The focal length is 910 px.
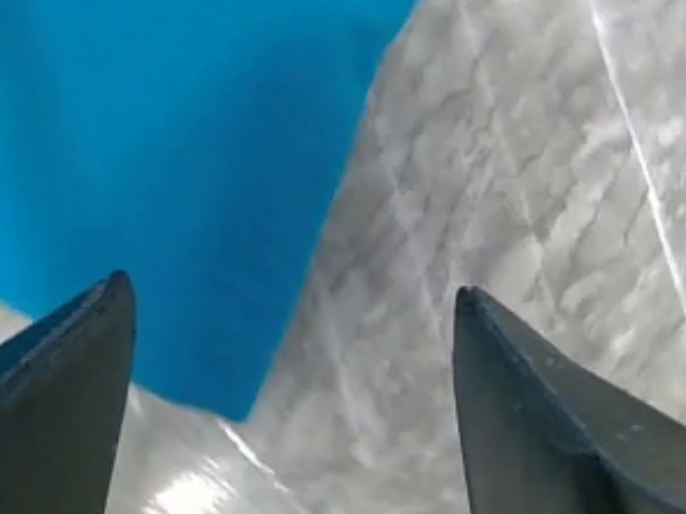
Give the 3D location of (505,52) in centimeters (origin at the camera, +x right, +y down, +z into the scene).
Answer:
(4.6, -5.8, 25.4)

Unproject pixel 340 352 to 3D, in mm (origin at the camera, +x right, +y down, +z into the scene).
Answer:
(-1, 25, 246)

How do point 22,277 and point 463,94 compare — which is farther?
point 463,94

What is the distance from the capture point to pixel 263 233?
0.218m

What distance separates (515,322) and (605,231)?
0.150 metres

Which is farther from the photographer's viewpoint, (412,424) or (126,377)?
(412,424)

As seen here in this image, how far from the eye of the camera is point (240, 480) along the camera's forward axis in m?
0.241

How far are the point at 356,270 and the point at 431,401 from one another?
0.042 meters

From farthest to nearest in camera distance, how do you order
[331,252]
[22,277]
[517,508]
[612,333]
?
[612,333], [331,252], [22,277], [517,508]

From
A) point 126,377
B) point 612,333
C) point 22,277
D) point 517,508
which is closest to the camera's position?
point 517,508

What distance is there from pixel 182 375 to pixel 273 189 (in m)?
0.049

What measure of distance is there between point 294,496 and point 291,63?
0.113 metres

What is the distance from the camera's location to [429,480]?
255 mm

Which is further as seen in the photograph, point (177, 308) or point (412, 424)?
point (412, 424)

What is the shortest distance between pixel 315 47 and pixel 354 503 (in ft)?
0.398

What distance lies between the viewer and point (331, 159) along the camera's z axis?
223 mm

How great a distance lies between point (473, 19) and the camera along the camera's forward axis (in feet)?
0.823

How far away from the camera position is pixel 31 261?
0.689 ft

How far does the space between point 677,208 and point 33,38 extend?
0.187 metres

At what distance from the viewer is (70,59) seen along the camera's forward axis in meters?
0.213

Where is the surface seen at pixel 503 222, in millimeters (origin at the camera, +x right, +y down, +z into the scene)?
(45, -10, 257)

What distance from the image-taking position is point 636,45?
0.870ft

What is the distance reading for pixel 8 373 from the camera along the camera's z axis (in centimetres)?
10.3
